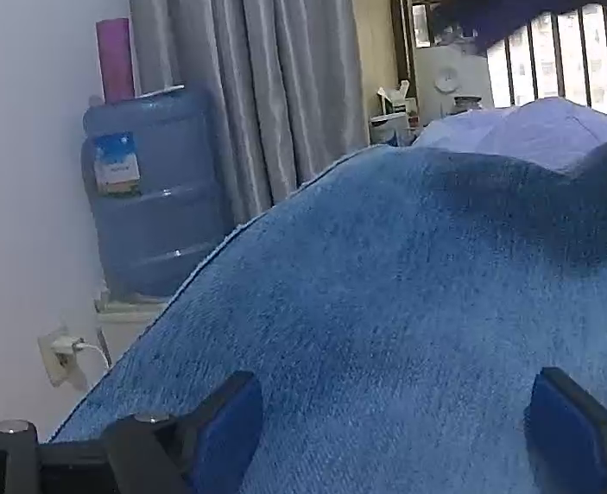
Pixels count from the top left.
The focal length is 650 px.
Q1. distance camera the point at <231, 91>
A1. 149.7 centimeters

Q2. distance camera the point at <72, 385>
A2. 139.9 centimeters

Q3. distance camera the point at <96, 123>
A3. 146.1 centimeters

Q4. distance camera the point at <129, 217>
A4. 149.6 centimeters

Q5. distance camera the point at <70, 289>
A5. 141.7 centimeters

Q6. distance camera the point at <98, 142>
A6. 145.6 centimeters

